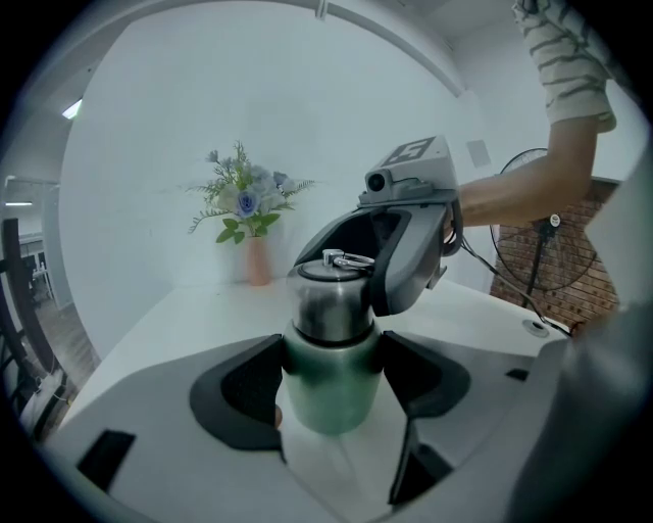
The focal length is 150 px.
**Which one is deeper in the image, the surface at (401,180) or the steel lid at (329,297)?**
the surface at (401,180)

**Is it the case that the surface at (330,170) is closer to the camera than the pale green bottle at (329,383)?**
no

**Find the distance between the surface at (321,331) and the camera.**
8.5 cm

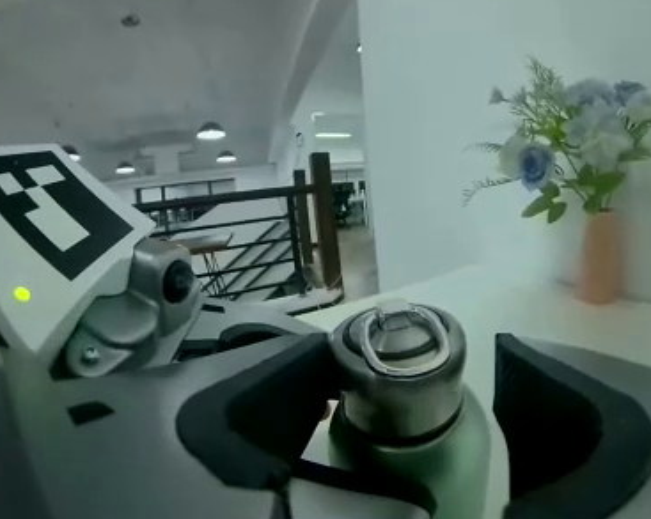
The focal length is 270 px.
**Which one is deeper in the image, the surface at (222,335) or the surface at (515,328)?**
the surface at (515,328)

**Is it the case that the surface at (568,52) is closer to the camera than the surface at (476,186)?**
yes

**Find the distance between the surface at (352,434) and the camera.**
10.0 cm

